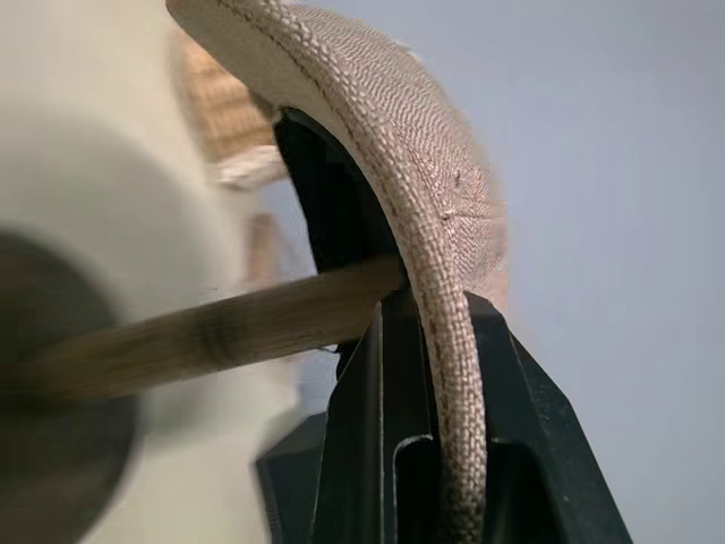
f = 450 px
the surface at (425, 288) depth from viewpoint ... 6 centimeters.
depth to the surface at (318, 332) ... 13 centimeters.
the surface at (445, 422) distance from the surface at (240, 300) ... 10 centimeters.
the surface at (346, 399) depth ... 6 centimeters.
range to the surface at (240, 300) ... 14 centimeters.
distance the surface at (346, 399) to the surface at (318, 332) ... 7 centimeters.
